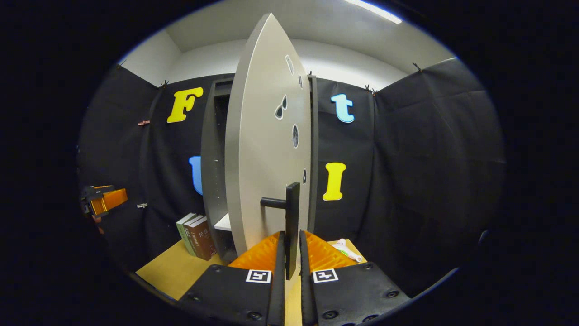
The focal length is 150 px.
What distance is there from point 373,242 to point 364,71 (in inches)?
75.29

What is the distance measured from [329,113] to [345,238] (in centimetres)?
125.7

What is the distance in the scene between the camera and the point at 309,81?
17.43 inches

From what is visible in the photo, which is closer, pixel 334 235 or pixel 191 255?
pixel 191 255

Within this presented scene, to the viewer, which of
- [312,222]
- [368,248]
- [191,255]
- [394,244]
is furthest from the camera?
[368,248]

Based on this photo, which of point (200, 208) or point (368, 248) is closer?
point (200, 208)

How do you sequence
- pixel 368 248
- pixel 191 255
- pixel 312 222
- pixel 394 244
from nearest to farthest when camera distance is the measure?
1. pixel 312 222
2. pixel 191 255
3. pixel 394 244
4. pixel 368 248

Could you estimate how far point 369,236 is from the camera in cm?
103.4

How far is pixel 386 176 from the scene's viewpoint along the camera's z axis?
0.958 meters

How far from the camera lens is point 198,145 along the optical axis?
83.1 centimetres

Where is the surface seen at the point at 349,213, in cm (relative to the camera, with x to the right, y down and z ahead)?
(51.7, 46.6, 112.5)

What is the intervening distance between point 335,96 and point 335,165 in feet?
2.074

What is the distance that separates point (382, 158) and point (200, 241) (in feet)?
4.515

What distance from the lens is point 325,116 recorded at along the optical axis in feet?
3.320

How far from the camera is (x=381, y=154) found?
3.340 ft

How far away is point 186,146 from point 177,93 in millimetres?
538

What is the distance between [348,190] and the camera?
1.098 m

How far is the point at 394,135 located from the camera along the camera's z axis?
0.857m

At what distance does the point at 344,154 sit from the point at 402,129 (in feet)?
1.681

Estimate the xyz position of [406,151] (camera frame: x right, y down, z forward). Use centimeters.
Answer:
(78.2, -11.0, 74.2)

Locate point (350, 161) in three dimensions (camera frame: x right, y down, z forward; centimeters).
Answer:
(48.2, -4.5, 107.8)

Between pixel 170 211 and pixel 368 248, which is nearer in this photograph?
pixel 170 211

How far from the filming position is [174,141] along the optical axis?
783 mm
